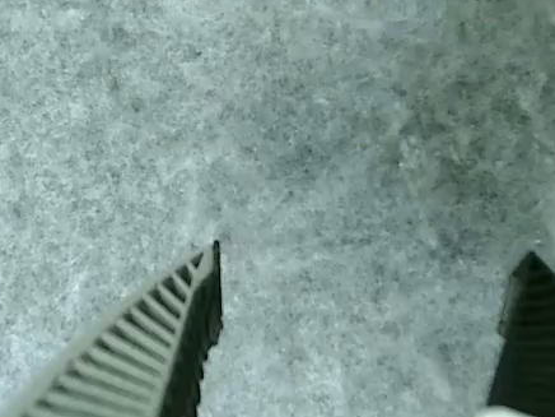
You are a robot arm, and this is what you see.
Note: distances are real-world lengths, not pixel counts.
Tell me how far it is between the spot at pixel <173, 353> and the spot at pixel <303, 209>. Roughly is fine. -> 7 cm
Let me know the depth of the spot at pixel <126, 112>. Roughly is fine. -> 16 cm
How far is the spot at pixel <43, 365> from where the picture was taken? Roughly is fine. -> 17 cm
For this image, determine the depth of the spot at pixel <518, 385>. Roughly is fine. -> 9 cm
